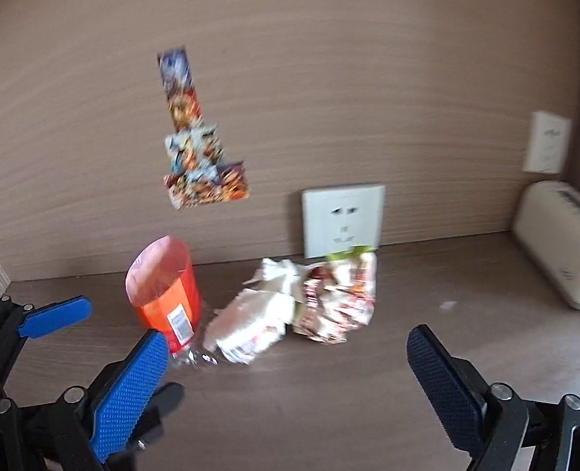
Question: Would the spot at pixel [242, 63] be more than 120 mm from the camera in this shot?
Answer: Yes

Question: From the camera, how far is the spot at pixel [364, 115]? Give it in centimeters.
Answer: Depth: 26.2 cm.

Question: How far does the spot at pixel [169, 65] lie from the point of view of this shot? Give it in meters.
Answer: 0.221 m, roughly.

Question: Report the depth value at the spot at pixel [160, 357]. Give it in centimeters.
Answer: About 9.7 cm.

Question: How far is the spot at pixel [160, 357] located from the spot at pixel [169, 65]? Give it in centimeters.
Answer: The distance is about 24.2 cm.

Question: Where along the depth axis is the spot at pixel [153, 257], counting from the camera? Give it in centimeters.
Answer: It's roughly 21.0 cm from the lens.

